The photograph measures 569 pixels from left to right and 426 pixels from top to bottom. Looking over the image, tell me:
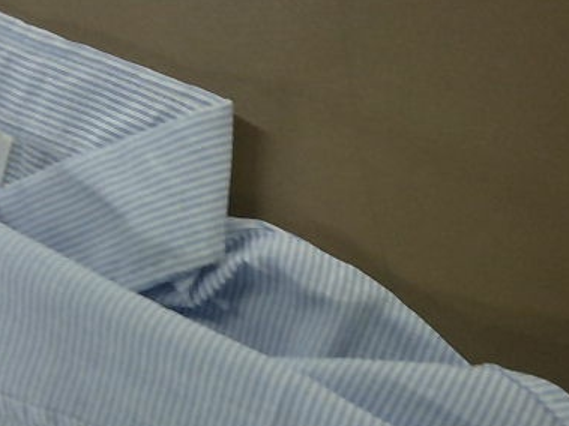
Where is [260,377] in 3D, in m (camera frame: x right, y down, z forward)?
(-0.006, 0.043, 0.181)

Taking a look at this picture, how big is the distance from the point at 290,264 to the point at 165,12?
89 mm

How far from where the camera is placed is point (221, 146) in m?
0.201

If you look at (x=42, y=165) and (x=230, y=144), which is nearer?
(x=230, y=144)

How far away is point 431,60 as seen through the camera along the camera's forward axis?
19.8cm

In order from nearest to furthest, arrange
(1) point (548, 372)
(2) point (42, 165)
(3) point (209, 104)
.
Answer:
(1) point (548, 372) < (3) point (209, 104) < (2) point (42, 165)

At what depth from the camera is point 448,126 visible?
19.6 cm

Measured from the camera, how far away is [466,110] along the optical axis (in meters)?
0.195

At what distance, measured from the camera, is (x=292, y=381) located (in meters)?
0.178

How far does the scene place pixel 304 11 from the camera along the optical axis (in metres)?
0.209

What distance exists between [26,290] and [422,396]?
11.7cm

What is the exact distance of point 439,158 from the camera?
196 millimetres

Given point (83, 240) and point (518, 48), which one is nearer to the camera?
point (518, 48)

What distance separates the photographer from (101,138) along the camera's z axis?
0.724 feet

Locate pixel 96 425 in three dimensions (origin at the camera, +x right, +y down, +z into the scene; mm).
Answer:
(-55, 63, 204)

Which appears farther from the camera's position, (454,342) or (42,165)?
(42,165)

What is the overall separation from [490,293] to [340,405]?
0.053 metres

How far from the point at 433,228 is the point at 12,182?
0.136 m

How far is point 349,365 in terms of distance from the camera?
0.187 metres

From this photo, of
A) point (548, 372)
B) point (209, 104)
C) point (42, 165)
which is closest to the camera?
point (548, 372)

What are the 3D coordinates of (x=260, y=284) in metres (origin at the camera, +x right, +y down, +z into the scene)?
(-0.007, 0.021, 0.205)

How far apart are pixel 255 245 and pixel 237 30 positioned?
66mm

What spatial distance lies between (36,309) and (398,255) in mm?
107
